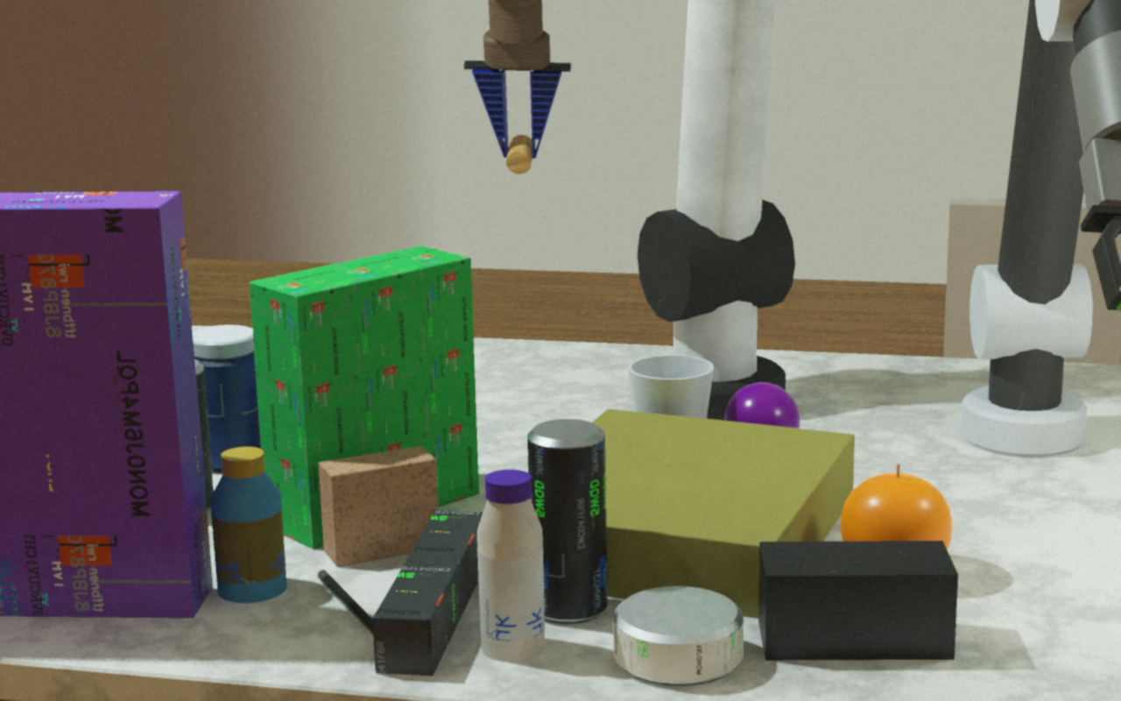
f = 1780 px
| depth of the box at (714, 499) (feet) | 4.3 |
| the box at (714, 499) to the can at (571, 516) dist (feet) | 0.5 |
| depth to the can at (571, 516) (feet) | 3.9 |
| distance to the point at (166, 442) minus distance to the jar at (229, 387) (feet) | -1.0 |
